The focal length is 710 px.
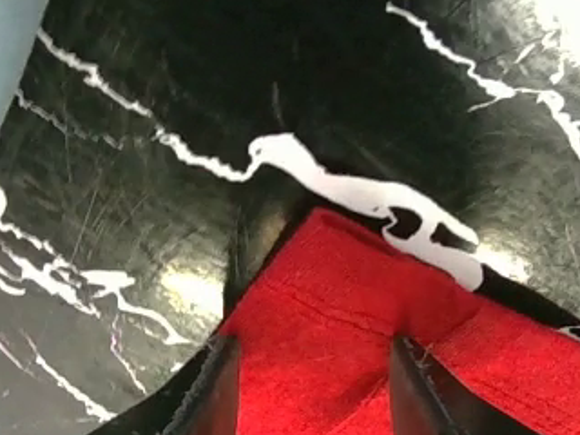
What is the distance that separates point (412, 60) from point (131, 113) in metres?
0.049

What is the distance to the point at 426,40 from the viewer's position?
0.113 meters

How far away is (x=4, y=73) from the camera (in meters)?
0.103

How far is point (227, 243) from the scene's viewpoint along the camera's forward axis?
13.8 cm

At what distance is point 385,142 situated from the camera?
123 mm

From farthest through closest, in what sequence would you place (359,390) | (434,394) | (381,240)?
(359,390), (381,240), (434,394)

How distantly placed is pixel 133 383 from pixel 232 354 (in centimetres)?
3.4

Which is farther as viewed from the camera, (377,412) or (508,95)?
(377,412)

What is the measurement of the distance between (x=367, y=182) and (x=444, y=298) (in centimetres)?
3.1

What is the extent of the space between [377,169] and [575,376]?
0.215 ft

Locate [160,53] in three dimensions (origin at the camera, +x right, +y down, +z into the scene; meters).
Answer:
(-0.021, -0.027, 0.118)

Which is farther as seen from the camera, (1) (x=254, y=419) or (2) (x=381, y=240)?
(1) (x=254, y=419)

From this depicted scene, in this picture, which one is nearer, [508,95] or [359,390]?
[508,95]

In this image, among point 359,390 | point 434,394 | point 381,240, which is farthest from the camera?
point 359,390

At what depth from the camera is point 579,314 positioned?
0.140m

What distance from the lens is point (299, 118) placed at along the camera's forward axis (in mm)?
122

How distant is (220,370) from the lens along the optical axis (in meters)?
0.126

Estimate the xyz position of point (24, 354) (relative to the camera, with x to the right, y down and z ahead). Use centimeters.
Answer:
(-6.0, 3.1, 16.1)

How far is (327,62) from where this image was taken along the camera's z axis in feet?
0.382

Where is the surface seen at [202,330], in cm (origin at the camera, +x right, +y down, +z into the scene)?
(-1.9, 2.4, 15.2)

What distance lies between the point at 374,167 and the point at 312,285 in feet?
0.096

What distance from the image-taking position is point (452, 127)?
121 millimetres

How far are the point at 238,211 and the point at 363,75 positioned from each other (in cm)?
3.5
